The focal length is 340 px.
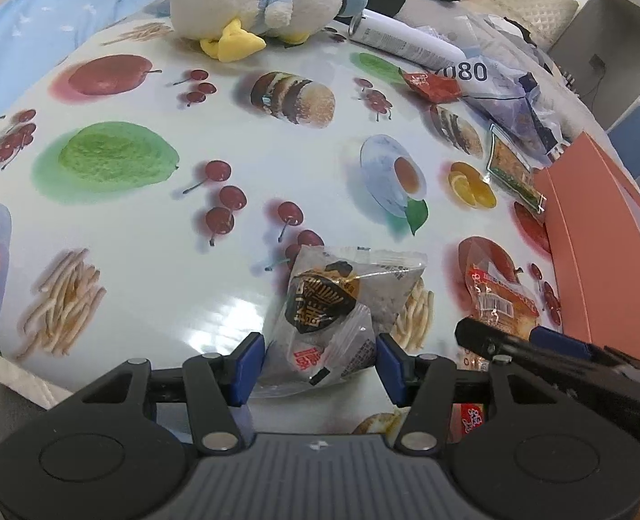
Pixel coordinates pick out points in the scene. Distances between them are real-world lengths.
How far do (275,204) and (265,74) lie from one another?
188 mm

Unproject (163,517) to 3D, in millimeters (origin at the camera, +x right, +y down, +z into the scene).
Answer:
(-25, 41, 37)

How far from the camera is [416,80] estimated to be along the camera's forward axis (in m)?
0.40

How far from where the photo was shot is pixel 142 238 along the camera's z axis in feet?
0.57

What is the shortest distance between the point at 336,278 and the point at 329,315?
0.02 metres

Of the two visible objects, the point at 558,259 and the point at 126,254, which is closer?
the point at 126,254

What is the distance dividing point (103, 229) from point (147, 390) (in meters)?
0.13

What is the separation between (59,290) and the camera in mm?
140

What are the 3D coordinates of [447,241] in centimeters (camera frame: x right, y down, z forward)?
(10.9, -1.6, 27.4)

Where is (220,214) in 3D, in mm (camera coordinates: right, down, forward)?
(-62, -29, 204)

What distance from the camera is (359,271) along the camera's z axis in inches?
6.30

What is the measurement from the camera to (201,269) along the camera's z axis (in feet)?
0.59

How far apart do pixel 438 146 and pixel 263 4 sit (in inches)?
9.79

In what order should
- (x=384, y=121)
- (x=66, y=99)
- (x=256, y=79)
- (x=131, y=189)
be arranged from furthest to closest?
(x=384, y=121) → (x=256, y=79) → (x=66, y=99) → (x=131, y=189)

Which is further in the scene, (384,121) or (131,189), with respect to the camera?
(384,121)

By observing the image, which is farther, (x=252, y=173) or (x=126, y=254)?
(x=252, y=173)

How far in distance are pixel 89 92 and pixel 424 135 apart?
355 mm

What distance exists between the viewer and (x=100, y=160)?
0.624 feet

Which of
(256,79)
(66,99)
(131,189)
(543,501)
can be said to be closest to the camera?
(543,501)

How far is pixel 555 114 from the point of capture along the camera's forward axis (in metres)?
0.45

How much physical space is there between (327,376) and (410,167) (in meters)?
0.24

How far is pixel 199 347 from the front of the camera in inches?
6.28

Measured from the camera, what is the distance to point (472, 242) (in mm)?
286
